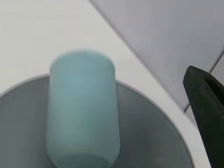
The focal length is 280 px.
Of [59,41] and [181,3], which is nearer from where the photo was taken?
[181,3]

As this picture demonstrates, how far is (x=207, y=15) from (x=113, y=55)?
19.5cm

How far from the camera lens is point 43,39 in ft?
1.612

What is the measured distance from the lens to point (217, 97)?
0.388 feet

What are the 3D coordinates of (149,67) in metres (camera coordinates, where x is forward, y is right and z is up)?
(0.463, 0.056, 0.026)

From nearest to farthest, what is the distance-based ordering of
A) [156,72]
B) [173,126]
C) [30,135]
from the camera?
[30,135], [173,126], [156,72]

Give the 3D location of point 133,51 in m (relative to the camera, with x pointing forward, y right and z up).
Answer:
(0.486, 0.034, 0.055)

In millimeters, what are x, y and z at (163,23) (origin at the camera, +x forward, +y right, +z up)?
(405, 68, 83)

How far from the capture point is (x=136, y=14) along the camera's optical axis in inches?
17.73

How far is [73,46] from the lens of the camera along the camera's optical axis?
19.60 inches

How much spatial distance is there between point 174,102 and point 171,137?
9.2 cm

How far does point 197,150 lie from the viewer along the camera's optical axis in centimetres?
39.6

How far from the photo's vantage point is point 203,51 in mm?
358

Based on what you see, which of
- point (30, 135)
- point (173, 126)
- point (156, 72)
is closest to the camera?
point (30, 135)

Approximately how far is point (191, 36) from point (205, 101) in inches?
10.38

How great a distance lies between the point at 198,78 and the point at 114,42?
16.24 inches

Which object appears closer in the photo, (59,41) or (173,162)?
(173,162)

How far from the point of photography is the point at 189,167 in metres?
0.341

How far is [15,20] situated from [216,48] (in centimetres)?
35.2

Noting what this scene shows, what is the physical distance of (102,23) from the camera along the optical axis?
560mm

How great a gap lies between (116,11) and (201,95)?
39.5cm

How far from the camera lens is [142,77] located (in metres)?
0.476

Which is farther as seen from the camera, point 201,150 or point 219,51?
point 201,150
